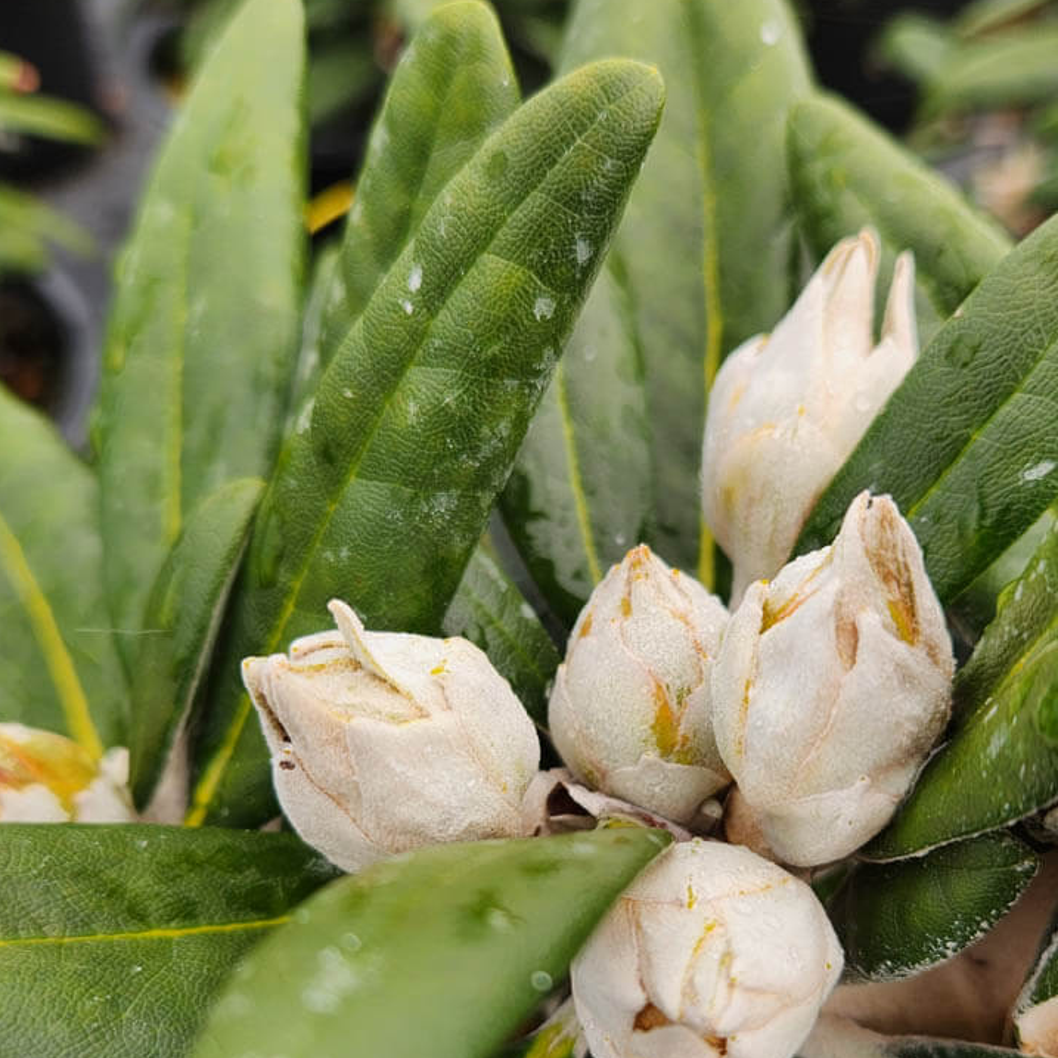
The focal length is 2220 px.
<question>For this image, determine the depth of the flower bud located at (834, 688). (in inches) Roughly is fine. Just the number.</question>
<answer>9</answer>
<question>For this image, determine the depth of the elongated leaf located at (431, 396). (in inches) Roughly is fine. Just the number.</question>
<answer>10</answer>
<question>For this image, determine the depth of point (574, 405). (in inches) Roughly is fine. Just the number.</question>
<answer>12</answer>
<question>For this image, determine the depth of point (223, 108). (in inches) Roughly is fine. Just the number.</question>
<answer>13</answer>
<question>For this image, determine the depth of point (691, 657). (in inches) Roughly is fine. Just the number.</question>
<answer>9</answer>
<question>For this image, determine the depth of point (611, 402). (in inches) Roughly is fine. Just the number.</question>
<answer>12</answer>
